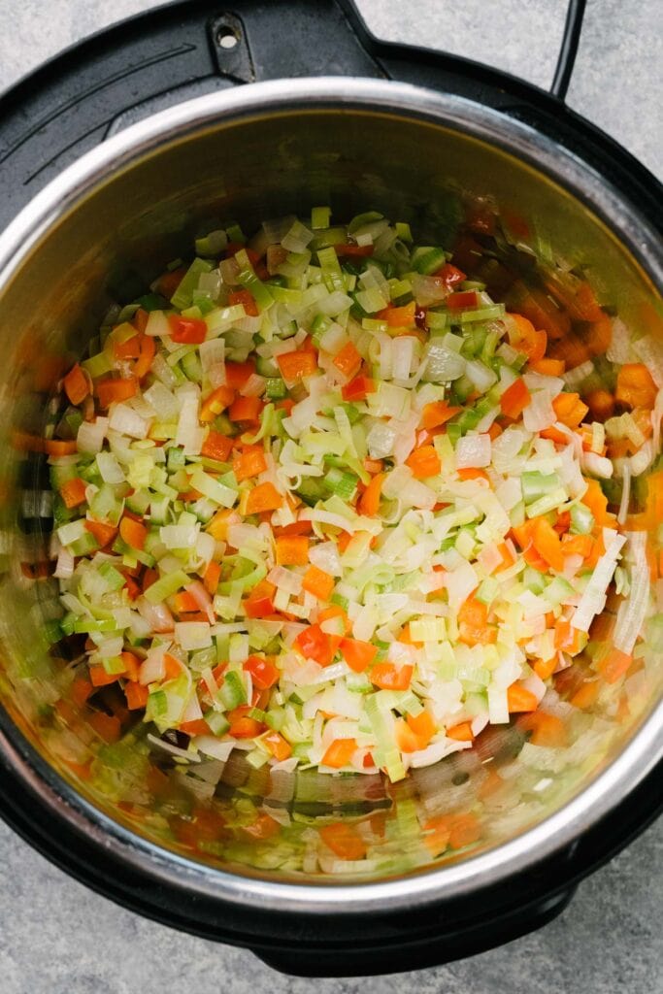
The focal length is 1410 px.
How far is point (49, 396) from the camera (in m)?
0.499
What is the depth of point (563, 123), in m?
0.457
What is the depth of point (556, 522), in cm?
51.1
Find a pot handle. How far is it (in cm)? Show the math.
Pixel: (416, 946)
Edge pixels: (258, 958), (563, 911)
Span in pixels = √((563 - 258)² + (958 - 911)²) = 309 px
Actual span ≈ 10.5 cm
Distance = focal length × actual span / span in pixels = 1410 × 10.5 / 309 = 47.9 cm
